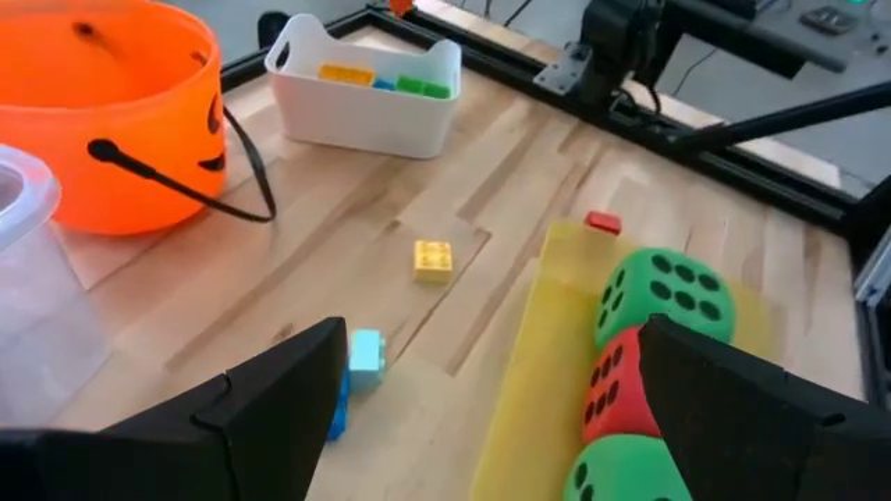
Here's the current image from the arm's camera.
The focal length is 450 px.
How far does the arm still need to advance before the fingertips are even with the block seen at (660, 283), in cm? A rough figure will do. 21
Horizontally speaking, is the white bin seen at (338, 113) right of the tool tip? No.
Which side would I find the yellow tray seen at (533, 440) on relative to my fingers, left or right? right
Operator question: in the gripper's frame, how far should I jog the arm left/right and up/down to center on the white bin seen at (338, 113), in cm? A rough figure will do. 13 left and 3 up
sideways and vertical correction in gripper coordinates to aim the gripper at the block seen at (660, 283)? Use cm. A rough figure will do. 15 right and 8 down
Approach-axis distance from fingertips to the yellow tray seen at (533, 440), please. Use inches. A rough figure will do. 6
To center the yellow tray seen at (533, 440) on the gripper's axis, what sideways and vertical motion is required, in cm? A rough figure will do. 5 right and 18 down
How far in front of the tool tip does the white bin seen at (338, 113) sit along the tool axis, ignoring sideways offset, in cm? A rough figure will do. 39
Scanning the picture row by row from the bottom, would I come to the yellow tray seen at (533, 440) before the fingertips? Yes.
